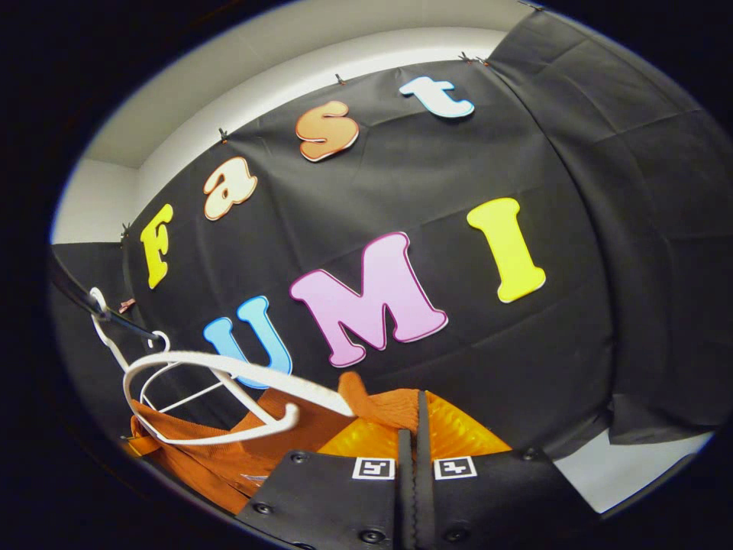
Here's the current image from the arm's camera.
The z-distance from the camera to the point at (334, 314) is 583 millimetres.
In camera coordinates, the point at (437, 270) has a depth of 546 millimetres.
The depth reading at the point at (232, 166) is 684 millimetres.
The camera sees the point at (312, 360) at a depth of 593 millimetres.
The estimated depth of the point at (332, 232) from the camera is 605 millimetres.
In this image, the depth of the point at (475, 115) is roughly 563 millimetres.
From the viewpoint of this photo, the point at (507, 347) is 508 millimetres away.
